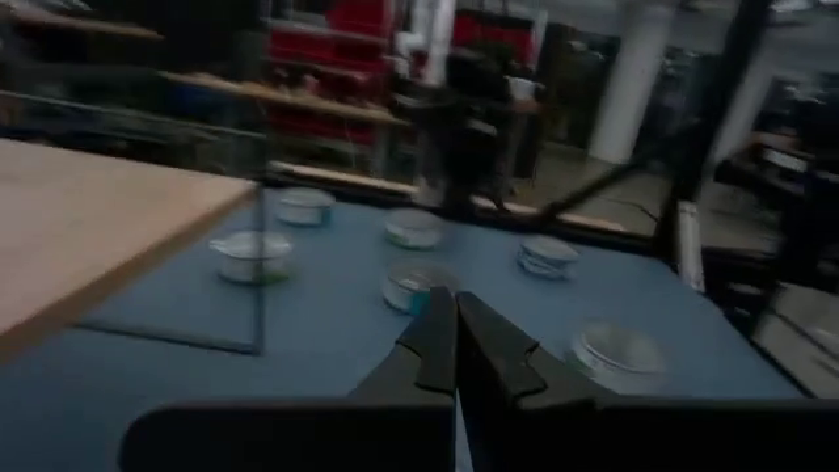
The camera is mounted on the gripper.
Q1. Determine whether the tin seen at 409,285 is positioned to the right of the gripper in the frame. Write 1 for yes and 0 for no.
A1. 0

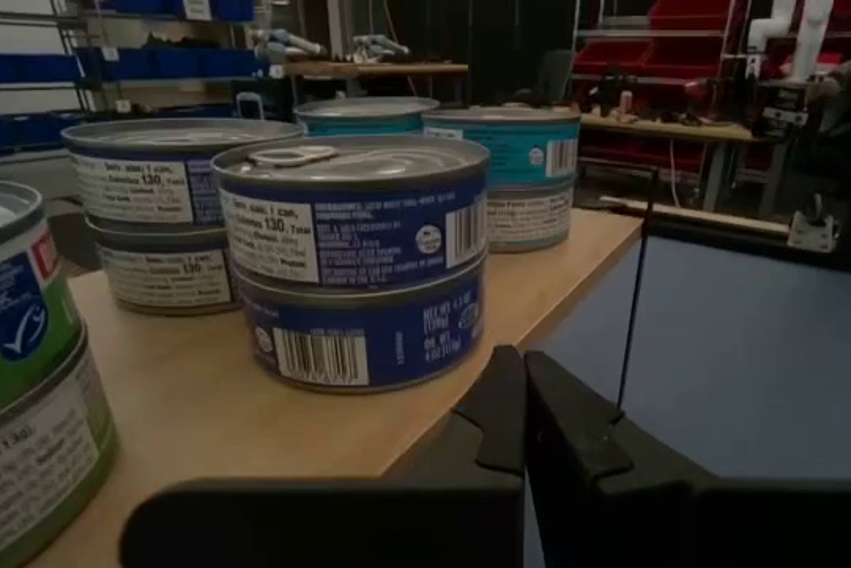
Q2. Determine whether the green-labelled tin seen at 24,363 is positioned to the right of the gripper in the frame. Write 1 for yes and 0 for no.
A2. 0

